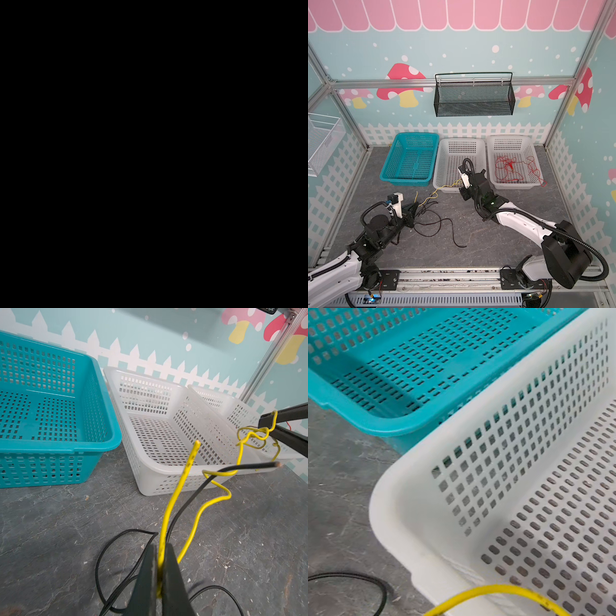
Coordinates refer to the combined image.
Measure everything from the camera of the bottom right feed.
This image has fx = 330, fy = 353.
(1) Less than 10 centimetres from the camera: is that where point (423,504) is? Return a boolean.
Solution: False
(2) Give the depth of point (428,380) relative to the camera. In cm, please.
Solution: Along the camera's viewing axis, point (428,380) is 44.1 centimetres out.
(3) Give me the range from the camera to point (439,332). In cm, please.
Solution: In this image, the depth of point (439,332) is roughly 49.7 centimetres.
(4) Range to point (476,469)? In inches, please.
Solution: Relative to the camera, point (476,469) sits at a depth of 10.7 inches.
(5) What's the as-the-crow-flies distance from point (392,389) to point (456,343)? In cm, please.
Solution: The distance separating point (392,389) and point (456,343) is roughly 10.9 centimetres.
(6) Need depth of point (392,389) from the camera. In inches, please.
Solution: The z-distance from the camera to point (392,389) is 17.3 inches.
